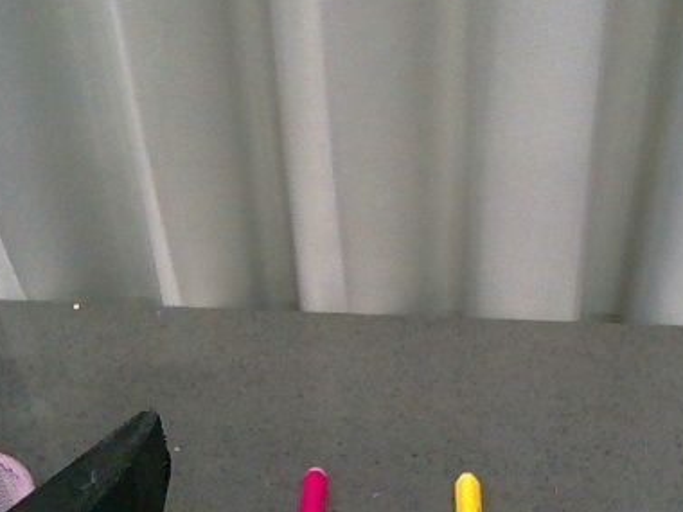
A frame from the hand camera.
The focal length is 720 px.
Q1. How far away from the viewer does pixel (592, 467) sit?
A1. Roughly 18.5 in from the viewpoint.

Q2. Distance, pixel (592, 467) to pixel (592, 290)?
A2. I'd say 8.4 in.

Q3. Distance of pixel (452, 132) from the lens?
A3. Around 23.6 in.

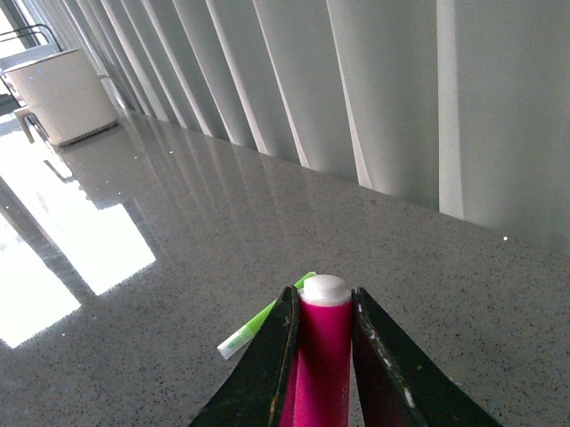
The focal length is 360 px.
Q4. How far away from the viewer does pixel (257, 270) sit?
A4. Roughly 18.1 in from the viewpoint.

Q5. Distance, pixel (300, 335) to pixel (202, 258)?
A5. I'd say 17.4 in.

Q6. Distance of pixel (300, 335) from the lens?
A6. Around 3.6 in.

